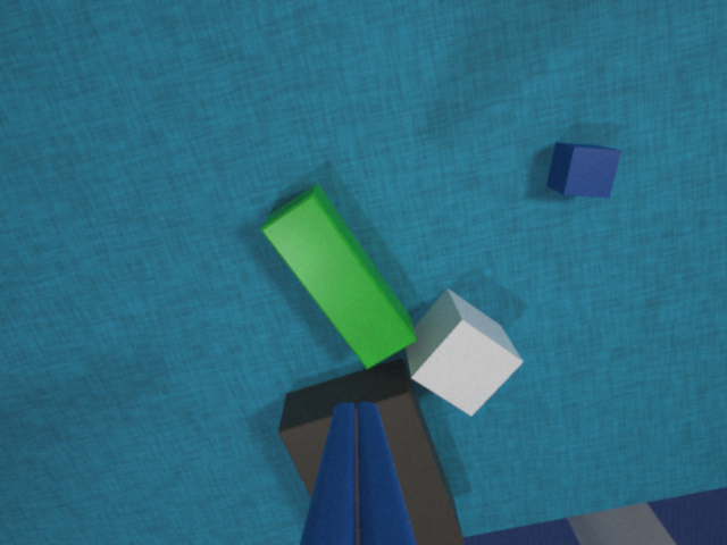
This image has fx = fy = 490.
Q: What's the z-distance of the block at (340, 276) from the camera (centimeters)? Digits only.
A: 24.4
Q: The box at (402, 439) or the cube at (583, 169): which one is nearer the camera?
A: cube
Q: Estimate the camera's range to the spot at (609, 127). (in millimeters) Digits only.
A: 250
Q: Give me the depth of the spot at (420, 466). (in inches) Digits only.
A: 10.9
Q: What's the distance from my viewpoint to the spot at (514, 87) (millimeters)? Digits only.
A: 242
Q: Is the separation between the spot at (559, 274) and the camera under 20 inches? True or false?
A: True
